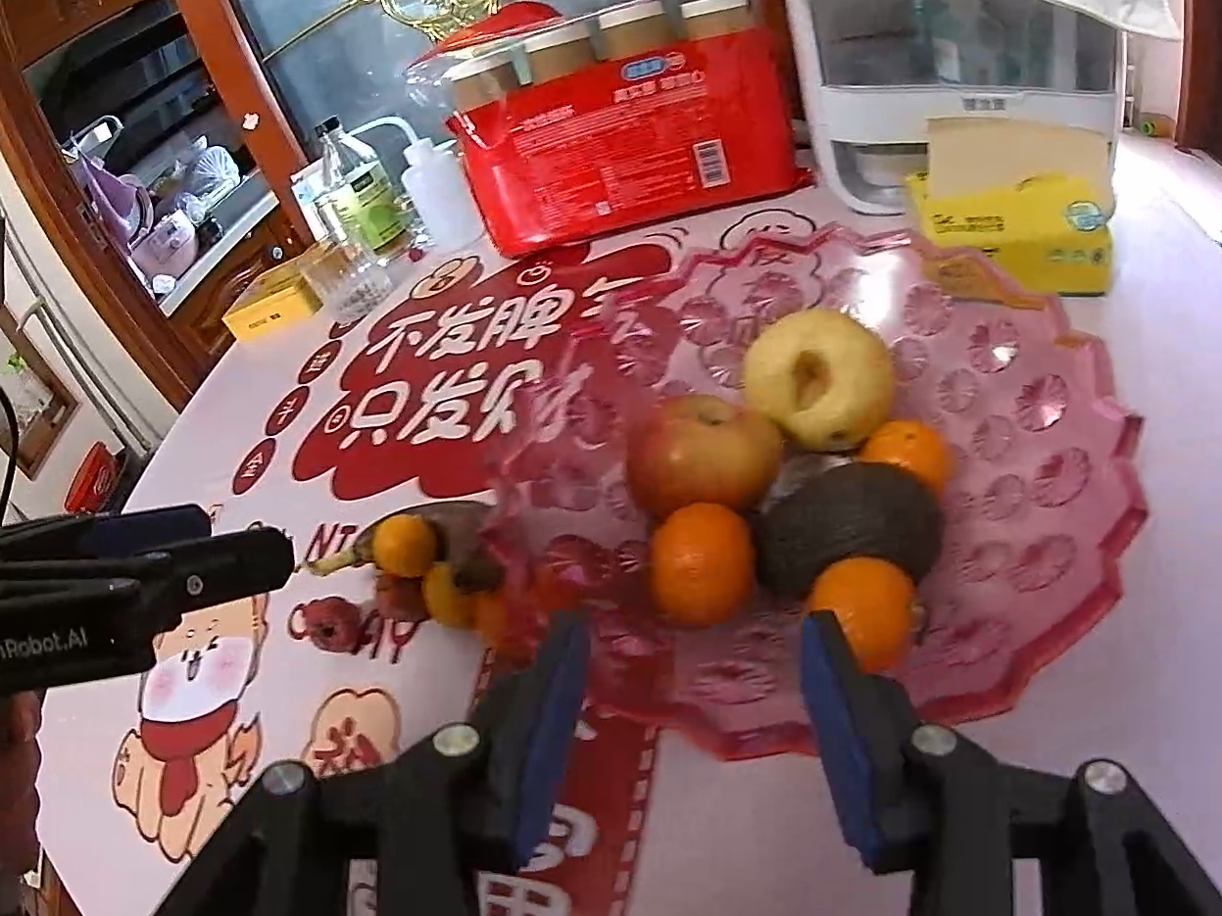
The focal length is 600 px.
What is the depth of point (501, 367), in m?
0.419
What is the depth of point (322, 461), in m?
0.409
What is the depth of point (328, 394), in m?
0.472
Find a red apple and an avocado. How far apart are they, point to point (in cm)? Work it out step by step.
Red apple: at (703, 453), depth: about 24.1 cm
Avocado: at (853, 528), depth: about 20.8 cm
Offset in the image plane: about 6.0 cm
Depth offset = 24.1 - 20.8 = 3.3 cm
Distance = sqrt(offset in the image plane^2 + depth offset^2) = sqrt(6.0^2 + 3.3^2) = 6.8 cm
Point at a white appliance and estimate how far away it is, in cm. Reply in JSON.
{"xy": [965, 51], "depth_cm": 31.2}
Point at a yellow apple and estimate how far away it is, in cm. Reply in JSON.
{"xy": [818, 379], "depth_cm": 26.4}
